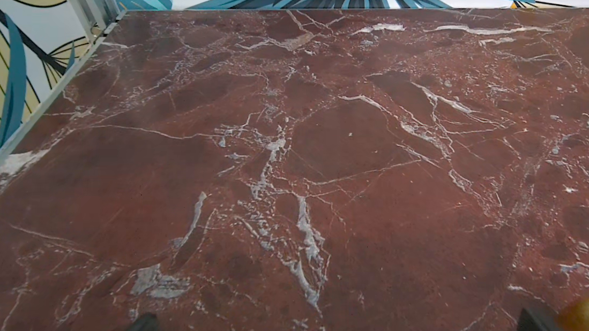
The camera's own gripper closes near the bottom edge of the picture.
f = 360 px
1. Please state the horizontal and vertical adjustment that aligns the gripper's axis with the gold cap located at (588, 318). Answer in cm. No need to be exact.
The sideways and vertical offset from the gripper's axis to the gold cap located at (588, 318) is 11 cm right and 5 cm down.
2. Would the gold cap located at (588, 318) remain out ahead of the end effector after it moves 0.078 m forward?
No.
